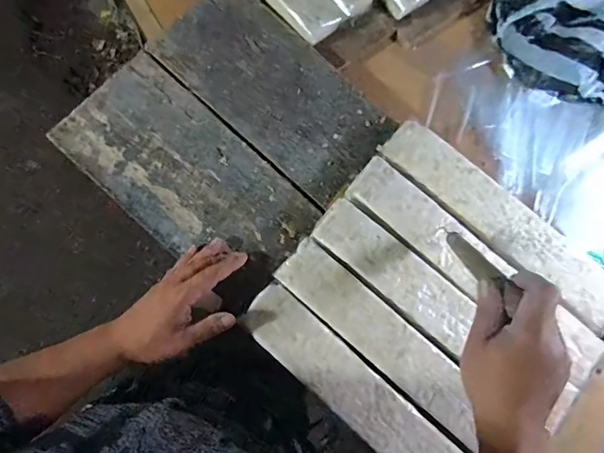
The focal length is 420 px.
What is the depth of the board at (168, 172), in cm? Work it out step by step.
Edges: (91, 93), (279, 264)
Physical size ≈ 32.6 cm
Size in pixels = √((279 - 91)² + (264 - 93)²) = 254 px
Distance = focal length · physical size / size in pixels = 420 · 32.6 / 254 = 53.9 cm
